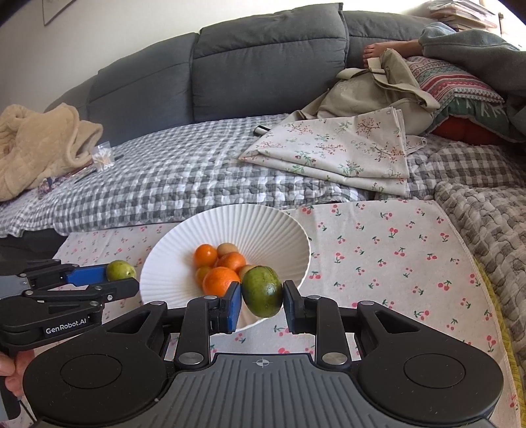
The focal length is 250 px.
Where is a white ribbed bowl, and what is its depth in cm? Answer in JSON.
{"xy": [269, 238], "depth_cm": 32.5}
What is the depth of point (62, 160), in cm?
75.9
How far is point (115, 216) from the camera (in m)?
0.45
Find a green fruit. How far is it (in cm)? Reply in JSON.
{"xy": [262, 288], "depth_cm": 13.1}
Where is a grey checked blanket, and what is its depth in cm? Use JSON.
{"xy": [174, 174], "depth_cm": 46.0}
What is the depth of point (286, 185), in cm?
40.0
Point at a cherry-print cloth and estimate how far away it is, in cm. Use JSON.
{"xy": [398, 254], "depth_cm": 27.8}
